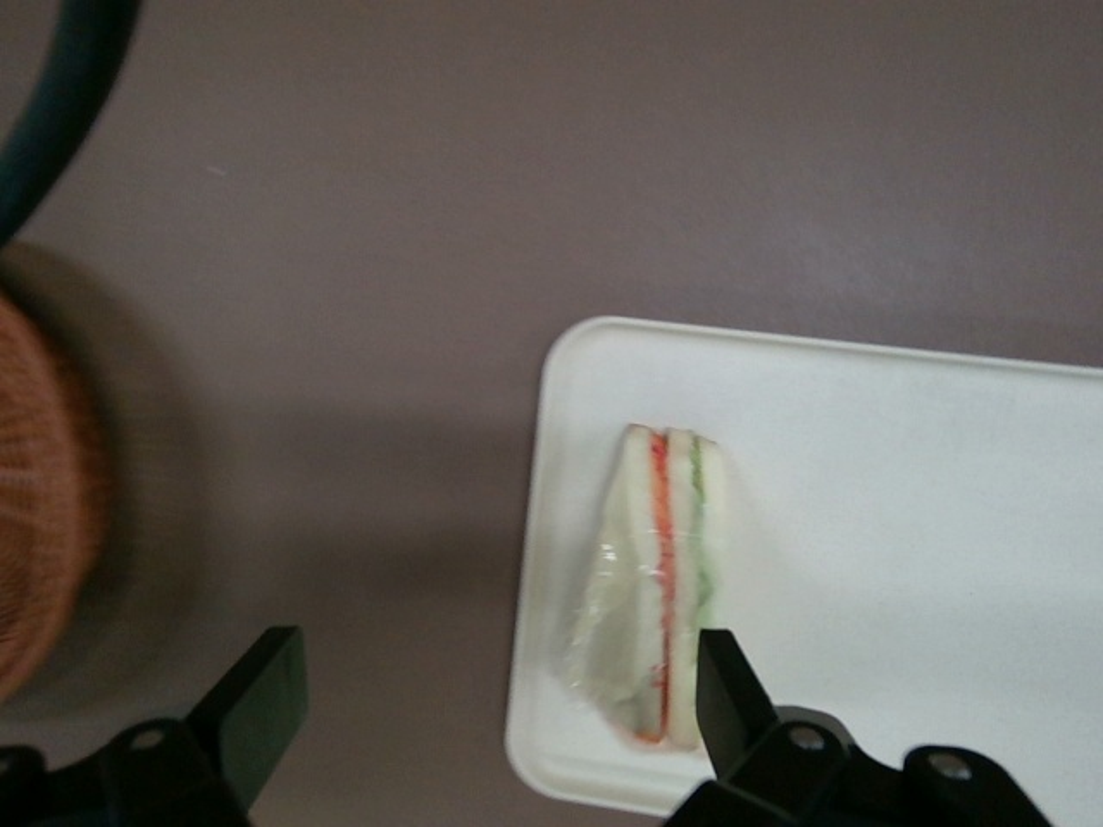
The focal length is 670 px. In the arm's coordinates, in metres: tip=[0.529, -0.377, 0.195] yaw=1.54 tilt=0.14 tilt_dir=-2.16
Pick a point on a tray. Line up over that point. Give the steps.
Tray: pixel (914, 569)
Going straight down, the gripper lands at: (574, 487)
Offset right in the image ≈ 0.174 m
Offset up in the image ≈ -0.041 m
Image right, in the arm's axes = (cos(yaw), sin(yaw)) = (cos(1.54), sin(1.54)) = (0.031, 1.000)
Image up, in the arm's axes = (-sin(yaw), cos(yaw)) = (-1.000, 0.031)
Move = offset right × image right + offset up × image up = 0.174 × (0.031, 1.000) + (-0.041) × (-1.000, 0.031) = (0.046, 0.173) m
Goal = tip + move = (0.529, -0.377) + (0.046, 0.173) = (0.575, -0.204) m
Length of the move = √(0.046² + 0.173²) = 0.179 m
Already lined up (within 0.02 m)? 0.179 ≥ 0.02, so no
